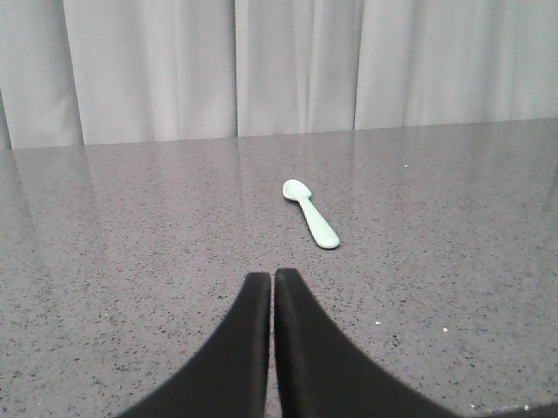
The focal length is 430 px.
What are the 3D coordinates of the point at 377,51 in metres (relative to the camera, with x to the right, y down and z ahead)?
(0.198, -0.259, 0.785)

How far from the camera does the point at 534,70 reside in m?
0.871

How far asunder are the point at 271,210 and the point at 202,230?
0.086 metres

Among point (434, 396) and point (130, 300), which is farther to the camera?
point (130, 300)

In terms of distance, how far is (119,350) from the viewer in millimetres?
280

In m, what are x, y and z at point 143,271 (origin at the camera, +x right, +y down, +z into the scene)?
(-0.106, 0.066, 0.368)

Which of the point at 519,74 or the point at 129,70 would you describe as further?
the point at 519,74

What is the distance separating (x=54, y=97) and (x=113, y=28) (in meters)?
0.154

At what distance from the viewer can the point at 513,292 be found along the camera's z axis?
0.330 meters

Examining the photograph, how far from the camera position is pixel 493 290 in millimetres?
334

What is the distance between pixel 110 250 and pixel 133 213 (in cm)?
8.1

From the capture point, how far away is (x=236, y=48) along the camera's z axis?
29.33 inches

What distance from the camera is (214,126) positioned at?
78.9 cm

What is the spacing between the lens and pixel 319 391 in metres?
0.066

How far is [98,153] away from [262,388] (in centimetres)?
69.9

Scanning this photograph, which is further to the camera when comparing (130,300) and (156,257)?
(156,257)

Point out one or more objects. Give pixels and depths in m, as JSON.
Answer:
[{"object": "spoon", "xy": [311, 213], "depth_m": 0.447}]

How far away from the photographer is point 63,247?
1.346 feet
